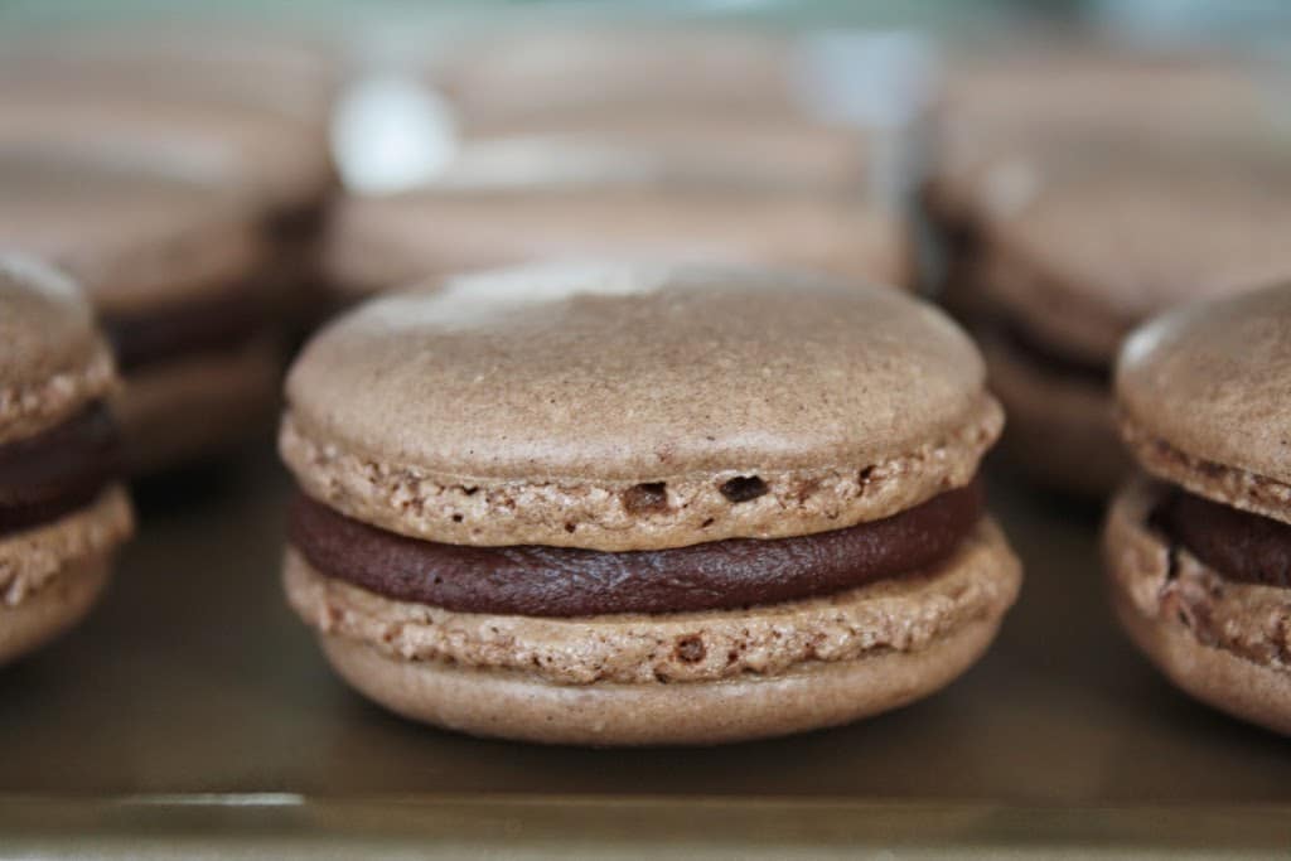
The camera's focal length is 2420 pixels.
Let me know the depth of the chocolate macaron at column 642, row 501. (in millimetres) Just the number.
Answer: 148
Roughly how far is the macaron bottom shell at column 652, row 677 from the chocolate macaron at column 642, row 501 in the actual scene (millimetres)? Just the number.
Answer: 11
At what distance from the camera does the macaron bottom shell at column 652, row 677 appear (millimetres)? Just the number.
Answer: 149
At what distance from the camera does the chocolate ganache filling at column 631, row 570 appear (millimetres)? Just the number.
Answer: 149
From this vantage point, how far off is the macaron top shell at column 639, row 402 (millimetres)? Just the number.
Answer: 148
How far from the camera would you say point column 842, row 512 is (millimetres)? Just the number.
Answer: 150
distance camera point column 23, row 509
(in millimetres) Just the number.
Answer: 159
